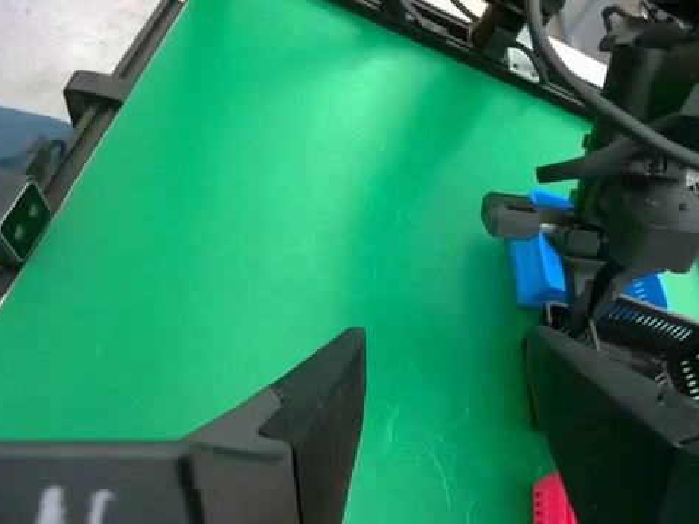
1. The blue basket located at (x=536, y=262) sideways from the fingers: how far? Measure in mm.
112 right
2. Based on this wrist cam shot, is the black basket located at (x=656, y=341) left of where the TCP is now?
No.
3. Question for the scene: gripper goes 200 mm ahead in its facing direction — is the black basket located at (x=656, y=341) still beyond it?
Yes.
4. What distance is the blue basket located at (x=536, y=262) from the camera at? Measure in mm. Just the number.
428
